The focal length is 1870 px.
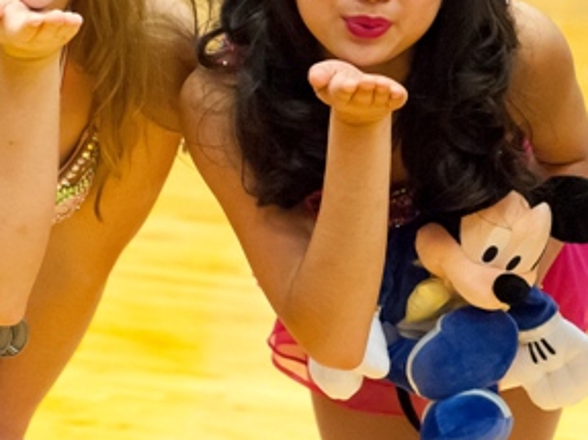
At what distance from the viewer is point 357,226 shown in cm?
227

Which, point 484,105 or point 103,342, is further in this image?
point 103,342

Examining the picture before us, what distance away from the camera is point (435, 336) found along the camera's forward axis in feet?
7.76

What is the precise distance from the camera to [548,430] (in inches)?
103

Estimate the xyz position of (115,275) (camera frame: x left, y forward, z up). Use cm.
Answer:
(48, 504, -15)

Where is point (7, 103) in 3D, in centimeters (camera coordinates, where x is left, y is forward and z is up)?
(34, 225, 14)

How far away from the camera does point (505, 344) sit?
238 cm

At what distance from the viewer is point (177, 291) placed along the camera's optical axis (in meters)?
4.87

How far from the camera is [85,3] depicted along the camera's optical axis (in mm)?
2406

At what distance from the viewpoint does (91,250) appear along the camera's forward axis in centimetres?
252

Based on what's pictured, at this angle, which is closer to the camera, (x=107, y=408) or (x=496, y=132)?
(x=496, y=132)

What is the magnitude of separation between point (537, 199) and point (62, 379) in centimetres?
206

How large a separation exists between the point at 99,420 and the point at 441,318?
5.83 feet

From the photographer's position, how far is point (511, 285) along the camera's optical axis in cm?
237

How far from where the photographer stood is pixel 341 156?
224cm

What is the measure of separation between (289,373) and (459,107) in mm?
519

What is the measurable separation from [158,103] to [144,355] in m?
2.03

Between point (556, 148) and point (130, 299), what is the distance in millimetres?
2455

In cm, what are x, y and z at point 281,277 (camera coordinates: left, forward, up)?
(2, 238, -7)

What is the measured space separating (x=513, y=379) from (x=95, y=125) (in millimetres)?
634
